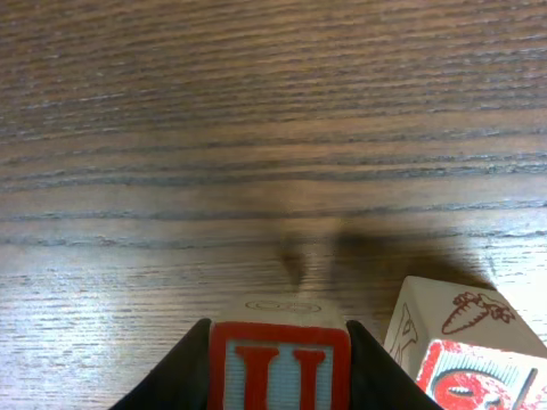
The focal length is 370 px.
Input: What distance is point (181, 347) from the camera at?
Output: The depth is 7.6cm.
Input: Say the depth of point (260, 163).
Output: About 11.0cm.
Input: What distance is point (383, 311) from the camera at?
Output: 11.9cm, roughly.
Input: how far away is point (43, 319) from the camera in this shot
Output: 13.7cm, roughly.
Input: For this image, determine the depth of point (117, 195).
Output: Depth: 11.9cm.
Input: Determine whether point (486, 320) is positioned at a distance of less than 4cm from the camera. True or false?
Output: False
Input: Depth estimate for point (1, 194), please.
Output: 12.4cm from the camera.
Input: I want to know how far point (1, 194) is from point (181, 347).
Output: About 9.3cm apart.
